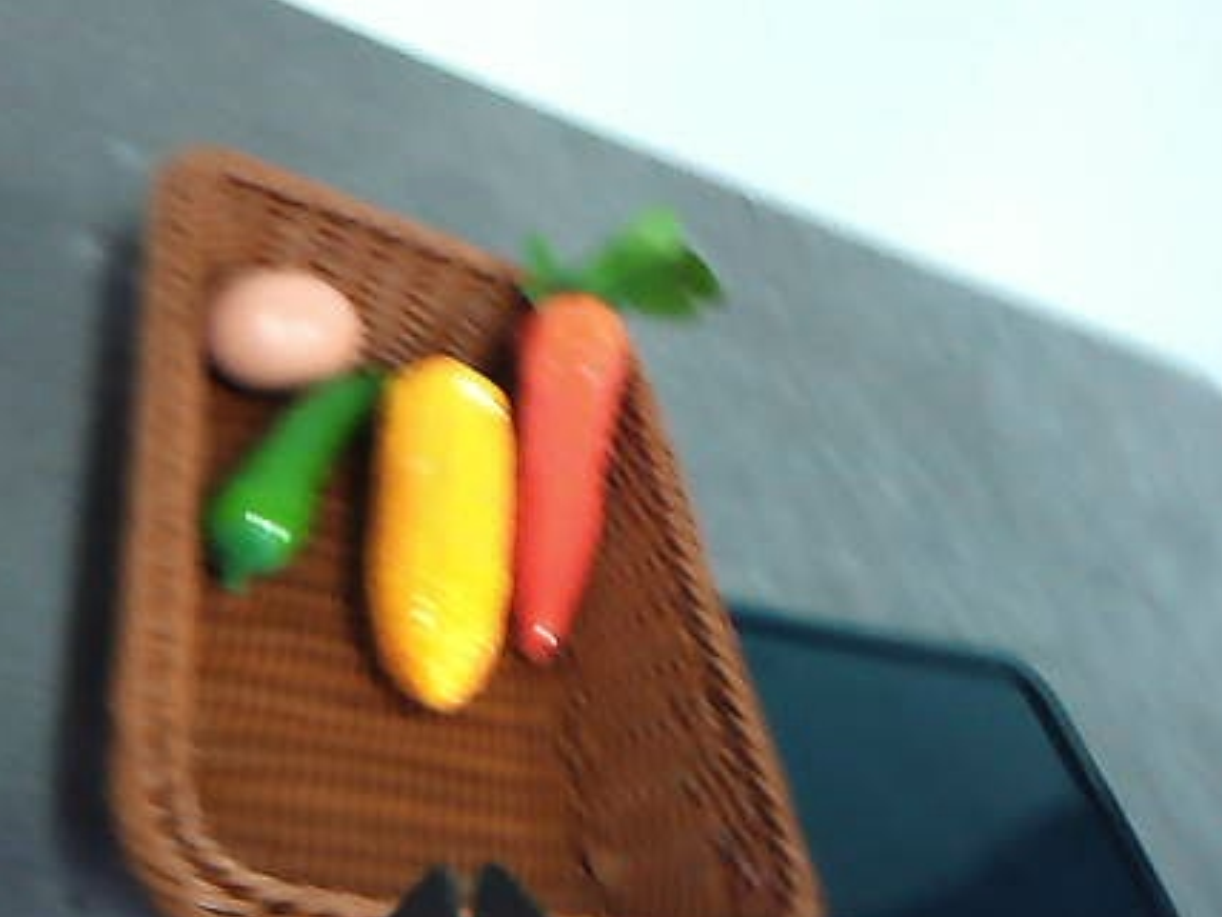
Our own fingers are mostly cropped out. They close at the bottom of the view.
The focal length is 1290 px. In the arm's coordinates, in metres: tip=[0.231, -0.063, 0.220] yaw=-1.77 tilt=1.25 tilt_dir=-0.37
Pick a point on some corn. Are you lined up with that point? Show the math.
Corn: at (441, 518)
Spot straight below the gripper: below the image
Gap right in the image ≈ 0.057 m
Gap up in the image ≈ 0.240 m
Image right, in the arm's axes = (cos(yaw), sin(yaw)) = (cos(-1.77), sin(-1.77)) = (-0.198, -0.980)
Image up, in the arm's axes = (-sin(yaw), cos(yaw)) = (0.980, -0.198)
Move = gap right × image right + gap up × image up = 0.057 × (-0.198, -0.980) + 0.240 × (0.980, -0.198) = (0.224, -0.103) m
New position = tip + move = (0.231, -0.063) + (0.224, -0.103) = (0.455, -0.166) m
Distance to move = √(0.224² + (-0.103)²) = 0.247 m
Lined up (within 0.02 m)? 0.247 ≥ 0.02, so no
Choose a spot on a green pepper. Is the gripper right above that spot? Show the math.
Green pepper: at (258, 518)
Spot straight below the gripper: below the image
Gap right in the image ≈ 0.004 m
Gap up in the image ≈ 0.227 m
Image right, in the arm's axes = (cos(yaw), sin(yaw)) = (cos(-1.77), sin(-1.77)) = (-0.198, -0.980)
Image up, in the arm's axes = (-sin(yaw), cos(yaw)) = (0.980, -0.198)
Move = gap right × image right + gap up × image up = 0.004 × (-0.198, -0.980) + 0.227 × (0.980, -0.198) = (0.222, -0.049) m
New position = tip + move = (0.231, -0.063) + (0.222, -0.049) = (0.453, -0.112) m
Distance to move = √(0.222² + (-0.049)²) = 0.227 m
Lined up (within 0.02 m)? 0.227 ≥ 0.02, so no
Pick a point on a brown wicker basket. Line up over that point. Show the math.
Brown wicker basket: at (289, 789)
Spot straight below the gripper: below the image
Gap right in the image ≈ 0.035 m
Gap up in the image ≈ 0.162 m
Image right, in the arm's axes = (cos(yaw), sin(yaw)) = (cos(-1.77), sin(-1.77)) = (-0.198, -0.980)
Image up, in the arm's axes = (-sin(yaw), cos(yaw)) = (0.980, -0.198)
Move = gap right × image right + gap up × image up = 0.035 × (-0.198, -0.980) + 0.162 × (0.980, -0.198) = (0.152, -0.066) m
New position = tip + move = (0.231, -0.063) + (0.152, -0.066) = (0.383, -0.129) m
Distance to move = √(0.152² + (-0.066)²) = 0.166 m
Lined up before moving (within 0.02 m)? 0.166 ≥ 0.02, so no
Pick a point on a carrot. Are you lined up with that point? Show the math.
Carrot: at (575, 358)
Spot straight below the gripper: below the image
Gap right in the image ≈ 0.101 m
Gap up in the image ≈ 0.335 m
Image right, in the arm's axes = (cos(yaw), sin(yaw)) = (cos(-1.77), sin(-1.77)) = (-0.198, -0.980)
Image up, in the arm's axes = (-sin(yaw), cos(yaw)) = (0.980, -0.198)
Move = gap right × image right + gap up × image up = 0.101 × (-0.198, -0.980) + 0.335 × (0.980, -0.198) = (0.308, -0.165) m
New position = tip + move = (0.231, -0.063) + (0.308, -0.165) = (0.539, -0.228) m
Distance to move = √(0.308² + (-0.165)²) = 0.349 m
Lined up (within 0.02 m)? 0.349 ≥ 0.02, so no
